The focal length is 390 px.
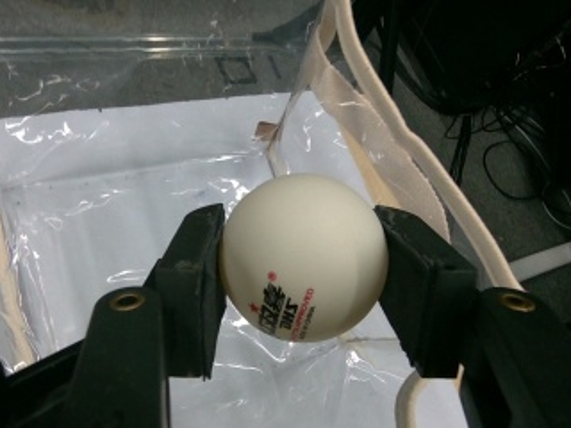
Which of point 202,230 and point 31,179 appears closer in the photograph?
point 202,230

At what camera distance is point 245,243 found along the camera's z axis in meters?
0.081

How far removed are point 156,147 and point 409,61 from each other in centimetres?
141.9

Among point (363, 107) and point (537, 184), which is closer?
point (363, 107)

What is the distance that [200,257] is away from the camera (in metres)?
0.073

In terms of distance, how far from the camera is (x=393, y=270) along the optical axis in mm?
85

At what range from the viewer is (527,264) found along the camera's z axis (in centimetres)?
133.4

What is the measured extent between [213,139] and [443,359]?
1.092ft

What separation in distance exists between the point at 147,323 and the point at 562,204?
1.820 meters

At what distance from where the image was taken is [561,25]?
1403 mm

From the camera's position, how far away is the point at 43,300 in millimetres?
276

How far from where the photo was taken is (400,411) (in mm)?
136

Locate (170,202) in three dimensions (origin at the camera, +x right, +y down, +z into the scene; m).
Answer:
(-0.102, -0.010, 0.340)

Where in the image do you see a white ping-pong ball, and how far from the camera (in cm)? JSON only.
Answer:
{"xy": [304, 257], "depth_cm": 7.6}

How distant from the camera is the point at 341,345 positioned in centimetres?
34.5

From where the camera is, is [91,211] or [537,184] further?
[537,184]

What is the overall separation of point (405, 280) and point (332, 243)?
0.056 ft

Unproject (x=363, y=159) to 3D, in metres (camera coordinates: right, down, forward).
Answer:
(0.085, -0.060, 0.434)
